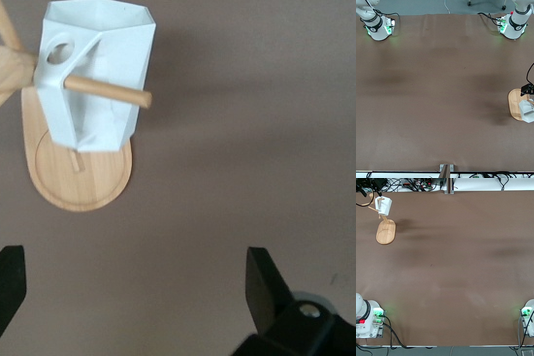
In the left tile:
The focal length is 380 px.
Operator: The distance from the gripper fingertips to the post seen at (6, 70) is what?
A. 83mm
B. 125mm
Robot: B.
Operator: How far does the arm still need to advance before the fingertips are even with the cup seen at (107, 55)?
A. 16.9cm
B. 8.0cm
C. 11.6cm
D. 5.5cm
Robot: B.
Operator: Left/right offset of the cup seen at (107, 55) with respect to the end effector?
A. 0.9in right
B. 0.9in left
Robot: B.
